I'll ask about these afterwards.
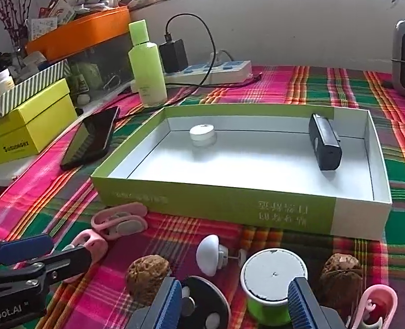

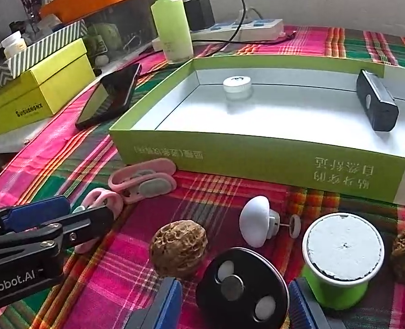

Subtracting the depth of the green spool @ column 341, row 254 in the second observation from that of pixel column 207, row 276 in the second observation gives 1 inch.
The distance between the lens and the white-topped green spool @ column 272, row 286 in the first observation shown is 5 inches.
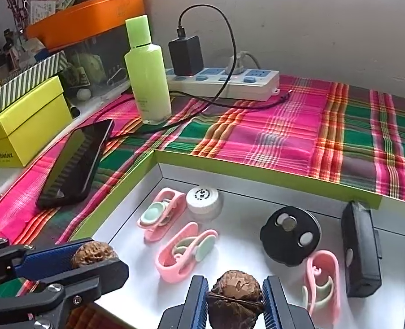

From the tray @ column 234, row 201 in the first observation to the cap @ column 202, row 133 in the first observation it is 5 inches.
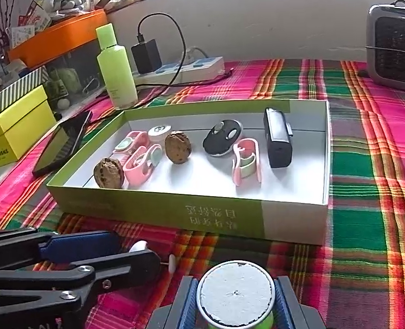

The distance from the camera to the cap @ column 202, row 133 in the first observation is 12 inches.
